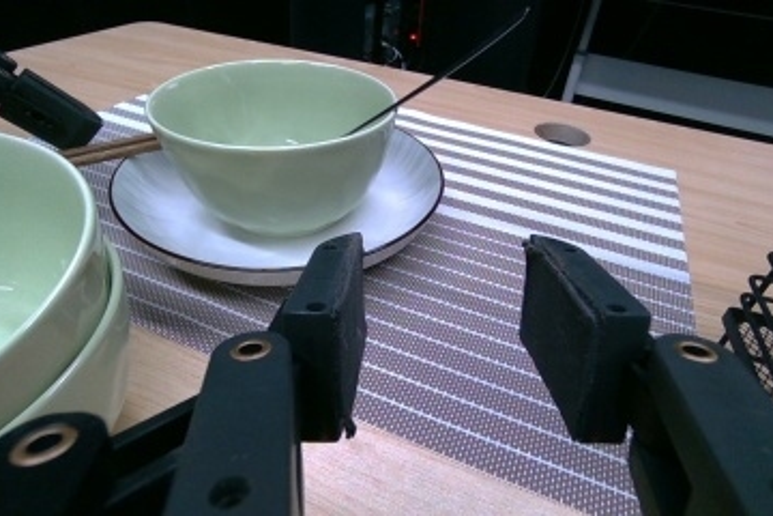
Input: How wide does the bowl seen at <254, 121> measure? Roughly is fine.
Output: approximately 100 mm
